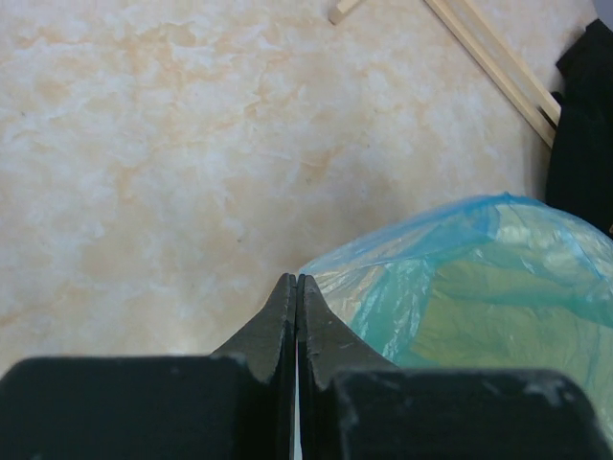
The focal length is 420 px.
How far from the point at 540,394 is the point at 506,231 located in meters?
0.212

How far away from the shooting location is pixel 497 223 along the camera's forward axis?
0.220 m

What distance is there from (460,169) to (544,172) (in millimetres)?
139

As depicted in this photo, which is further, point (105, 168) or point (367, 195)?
point (367, 195)

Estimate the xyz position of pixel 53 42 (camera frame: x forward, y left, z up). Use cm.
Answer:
(38.5, 24.2, 17.8)

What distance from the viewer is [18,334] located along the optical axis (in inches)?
13.51

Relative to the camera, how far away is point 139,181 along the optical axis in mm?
393

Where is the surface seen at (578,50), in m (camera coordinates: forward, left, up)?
(0.597, -0.390, 0.258)

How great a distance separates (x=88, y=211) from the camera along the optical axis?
1.228 feet

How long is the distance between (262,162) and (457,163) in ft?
0.817

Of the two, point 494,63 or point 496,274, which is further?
point 494,63

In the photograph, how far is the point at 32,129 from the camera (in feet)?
1.208

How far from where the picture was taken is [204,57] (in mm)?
431

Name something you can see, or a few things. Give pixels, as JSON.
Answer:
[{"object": "film", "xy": [509, 288]}]

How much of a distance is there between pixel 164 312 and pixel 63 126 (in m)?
0.198

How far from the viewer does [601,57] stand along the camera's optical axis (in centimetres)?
58.9

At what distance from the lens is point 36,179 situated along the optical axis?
36.4 cm

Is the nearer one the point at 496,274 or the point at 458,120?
the point at 496,274
